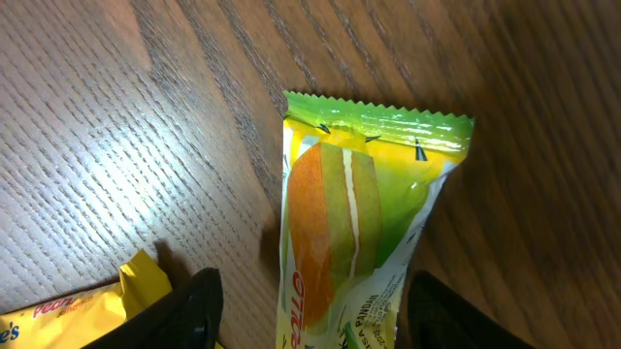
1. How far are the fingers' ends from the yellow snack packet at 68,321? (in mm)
82
